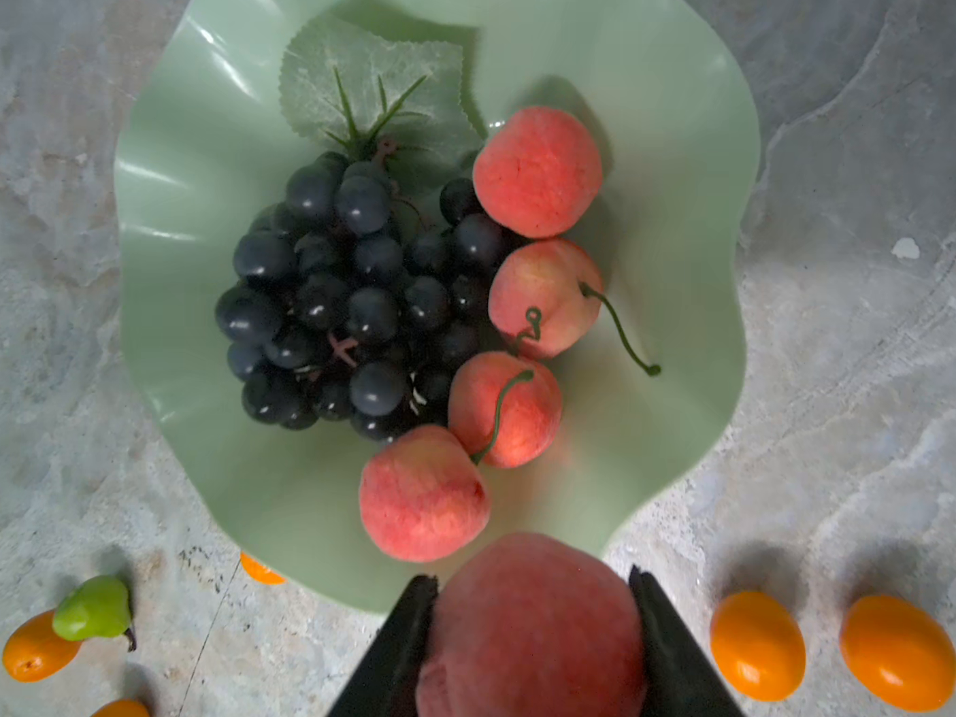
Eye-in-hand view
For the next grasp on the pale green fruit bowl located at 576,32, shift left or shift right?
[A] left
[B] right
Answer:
B
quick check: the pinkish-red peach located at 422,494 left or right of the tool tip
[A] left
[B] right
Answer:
A
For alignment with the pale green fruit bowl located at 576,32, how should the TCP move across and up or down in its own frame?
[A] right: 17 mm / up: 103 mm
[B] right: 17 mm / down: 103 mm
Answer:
A
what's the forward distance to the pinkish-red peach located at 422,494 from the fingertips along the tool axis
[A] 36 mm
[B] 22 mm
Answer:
A
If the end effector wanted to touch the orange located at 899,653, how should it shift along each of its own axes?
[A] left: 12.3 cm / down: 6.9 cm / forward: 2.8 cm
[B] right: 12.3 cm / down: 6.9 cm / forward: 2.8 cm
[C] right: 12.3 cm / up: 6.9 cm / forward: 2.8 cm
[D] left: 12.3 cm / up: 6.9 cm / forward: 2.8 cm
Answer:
B
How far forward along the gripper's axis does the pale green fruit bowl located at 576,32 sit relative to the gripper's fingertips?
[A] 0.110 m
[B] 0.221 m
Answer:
A
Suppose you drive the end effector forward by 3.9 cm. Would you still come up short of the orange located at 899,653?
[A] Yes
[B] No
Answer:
B
